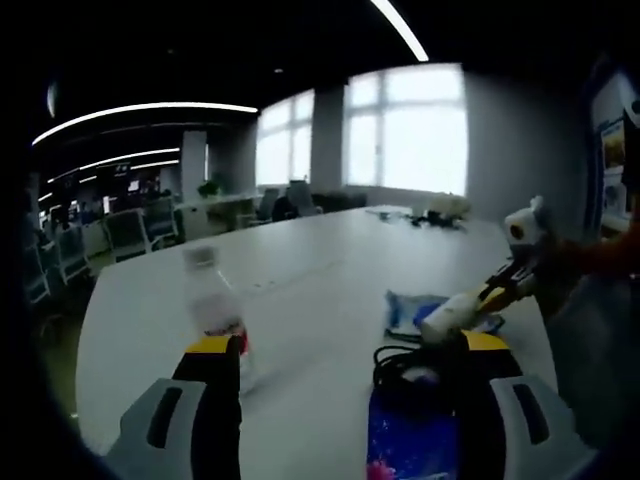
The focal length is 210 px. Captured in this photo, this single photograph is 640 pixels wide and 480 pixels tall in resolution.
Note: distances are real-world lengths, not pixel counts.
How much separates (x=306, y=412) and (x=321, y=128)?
3532mm

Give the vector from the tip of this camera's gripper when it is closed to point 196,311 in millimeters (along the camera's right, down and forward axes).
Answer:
(-123, 6, 22)

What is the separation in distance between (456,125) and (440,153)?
41.8 centimetres

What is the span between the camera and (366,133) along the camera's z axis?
8.648 ft

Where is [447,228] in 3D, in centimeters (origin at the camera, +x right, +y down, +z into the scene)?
(61.3, -10.4, 112.2)

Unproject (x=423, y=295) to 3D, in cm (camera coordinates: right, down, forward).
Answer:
(16.2, 9.7, 39.1)

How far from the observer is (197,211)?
2510 mm

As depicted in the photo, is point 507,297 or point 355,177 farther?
point 355,177

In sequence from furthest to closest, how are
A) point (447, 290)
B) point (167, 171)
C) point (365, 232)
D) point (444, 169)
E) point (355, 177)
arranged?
point (167, 171)
point (355, 177)
point (444, 169)
point (365, 232)
point (447, 290)

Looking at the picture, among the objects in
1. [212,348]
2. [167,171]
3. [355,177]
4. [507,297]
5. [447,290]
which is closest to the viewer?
[212,348]

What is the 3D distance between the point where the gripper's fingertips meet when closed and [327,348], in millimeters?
185

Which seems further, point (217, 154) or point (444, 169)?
point (217, 154)

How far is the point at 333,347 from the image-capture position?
0.283m

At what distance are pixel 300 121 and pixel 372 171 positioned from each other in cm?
176.8

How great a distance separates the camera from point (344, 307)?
386 mm

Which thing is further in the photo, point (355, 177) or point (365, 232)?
point (355, 177)

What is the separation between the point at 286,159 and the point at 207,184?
60.45 inches

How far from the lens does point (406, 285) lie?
47.2cm

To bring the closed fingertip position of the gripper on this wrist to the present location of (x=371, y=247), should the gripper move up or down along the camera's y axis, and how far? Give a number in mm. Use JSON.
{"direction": "up", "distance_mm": 47}

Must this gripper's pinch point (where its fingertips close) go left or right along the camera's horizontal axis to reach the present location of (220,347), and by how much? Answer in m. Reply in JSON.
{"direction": "left", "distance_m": 0.054}

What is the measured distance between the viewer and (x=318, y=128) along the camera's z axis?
3.057 meters

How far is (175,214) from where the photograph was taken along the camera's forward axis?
223.0 cm

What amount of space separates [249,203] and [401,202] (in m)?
2.331

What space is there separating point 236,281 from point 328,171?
2.939 m

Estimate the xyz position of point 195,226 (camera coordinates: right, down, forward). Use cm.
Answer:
(-209.0, -28.5, 250.1)

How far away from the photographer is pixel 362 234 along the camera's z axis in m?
0.921

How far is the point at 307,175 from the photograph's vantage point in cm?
342.8
